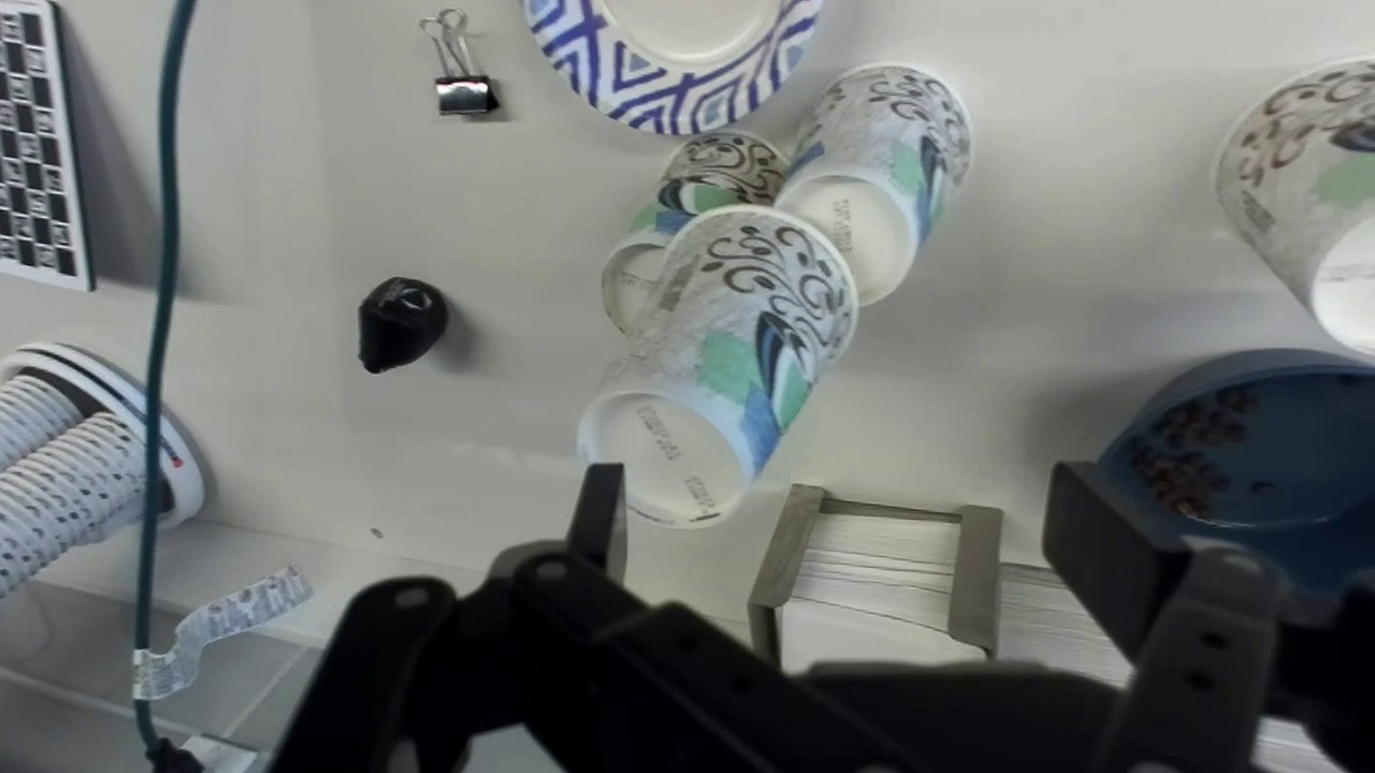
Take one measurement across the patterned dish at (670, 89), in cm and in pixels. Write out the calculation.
True size ≈ 12.3 cm
Edges: (553, 67), (795, 67)
Apparent size = 795 - 553 = 242 px
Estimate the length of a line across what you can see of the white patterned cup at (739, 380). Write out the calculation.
True size ≈ 6.6 cm
Edges: (641, 312), (794, 418)
Apparent size = sqrt((794 - 641)^2 + (418 - 312)^2) = 186 px
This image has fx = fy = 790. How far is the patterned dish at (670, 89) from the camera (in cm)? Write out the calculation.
Depth = focal length * true size / apparent size = 790 * 12.3 / 242 = 40.2 cm
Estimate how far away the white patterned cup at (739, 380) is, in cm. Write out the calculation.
Depth = focal length * true size / apparent size = 790 * 6.6 / 186 = 28.0 cm
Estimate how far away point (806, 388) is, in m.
0.287
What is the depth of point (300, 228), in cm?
57.3
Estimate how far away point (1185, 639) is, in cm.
9.2
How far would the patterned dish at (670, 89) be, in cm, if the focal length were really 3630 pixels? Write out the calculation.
Depth = focal length * true size / apparent size = 3630 * 12.3 / 242 = 184.5 cm
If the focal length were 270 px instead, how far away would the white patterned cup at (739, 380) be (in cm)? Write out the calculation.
Depth = focal length * true size / apparent size = 270 * 6.6 / 186 = 9.6 cm
